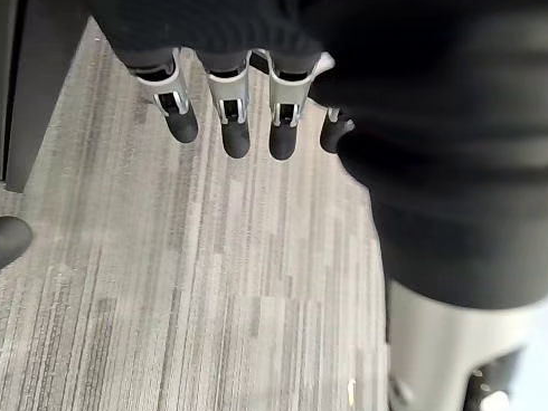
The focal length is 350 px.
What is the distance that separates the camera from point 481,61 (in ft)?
0.163

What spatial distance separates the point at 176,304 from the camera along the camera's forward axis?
2.220 ft

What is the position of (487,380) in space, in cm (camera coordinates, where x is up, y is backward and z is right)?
(-3.9, -8.0, 4.8)

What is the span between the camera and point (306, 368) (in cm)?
88.1

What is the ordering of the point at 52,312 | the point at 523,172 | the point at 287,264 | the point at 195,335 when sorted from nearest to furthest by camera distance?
1. the point at 523,172
2. the point at 52,312
3. the point at 195,335
4. the point at 287,264

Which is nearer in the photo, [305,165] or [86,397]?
[86,397]

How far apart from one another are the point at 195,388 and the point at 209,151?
47.9 centimetres

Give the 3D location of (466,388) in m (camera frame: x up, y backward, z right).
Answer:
(-0.042, -0.083, 0.045)

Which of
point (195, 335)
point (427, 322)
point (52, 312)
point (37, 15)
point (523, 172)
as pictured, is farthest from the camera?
point (195, 335)

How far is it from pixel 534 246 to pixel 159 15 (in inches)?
3.42

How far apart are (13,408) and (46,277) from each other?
7.48 inches

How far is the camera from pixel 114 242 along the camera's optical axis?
0.613 metres

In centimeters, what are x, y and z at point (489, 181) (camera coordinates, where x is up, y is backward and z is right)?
(0.4, -5.8, 3.5)

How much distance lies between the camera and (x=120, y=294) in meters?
0.613

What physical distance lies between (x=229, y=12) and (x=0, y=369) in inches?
25.25

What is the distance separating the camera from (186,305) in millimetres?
690

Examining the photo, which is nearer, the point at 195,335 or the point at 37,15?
the point at 37,15

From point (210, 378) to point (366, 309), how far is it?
0.513 m

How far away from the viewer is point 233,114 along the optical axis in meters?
0.162

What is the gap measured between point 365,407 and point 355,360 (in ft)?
0.457

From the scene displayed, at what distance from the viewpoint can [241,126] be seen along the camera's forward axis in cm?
17.2

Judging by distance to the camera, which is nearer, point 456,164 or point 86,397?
point 456,164

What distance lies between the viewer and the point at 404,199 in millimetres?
67
